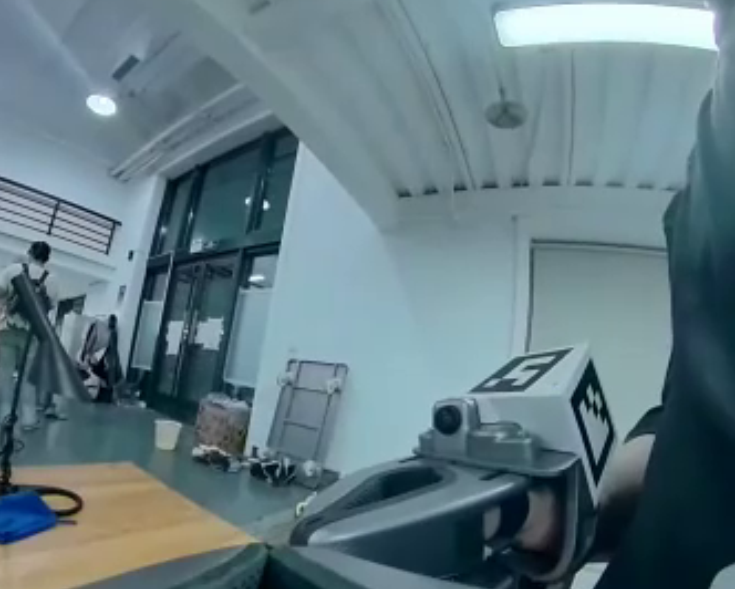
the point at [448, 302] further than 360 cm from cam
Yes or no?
no
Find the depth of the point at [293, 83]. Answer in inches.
68.8 in
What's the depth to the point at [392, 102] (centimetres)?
213.3 cm
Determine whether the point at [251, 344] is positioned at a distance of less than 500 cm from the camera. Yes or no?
yes
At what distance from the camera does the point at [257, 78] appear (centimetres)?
163.5 cm
